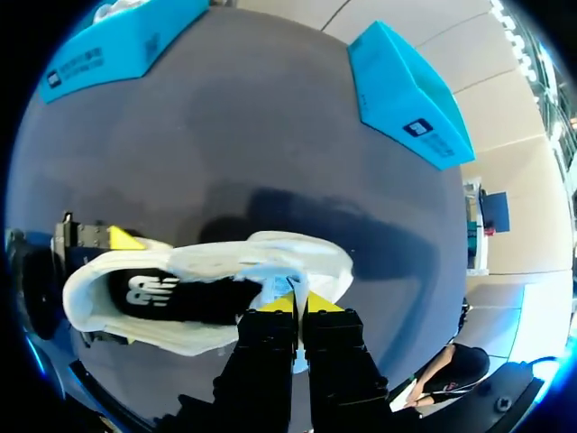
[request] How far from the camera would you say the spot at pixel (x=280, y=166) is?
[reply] The depth is 24.1 centimetres.
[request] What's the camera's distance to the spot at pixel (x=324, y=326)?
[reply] It's about 8.2 centimetres away.
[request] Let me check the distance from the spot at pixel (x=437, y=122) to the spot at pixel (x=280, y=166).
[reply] Just about 32.1 centimetres.
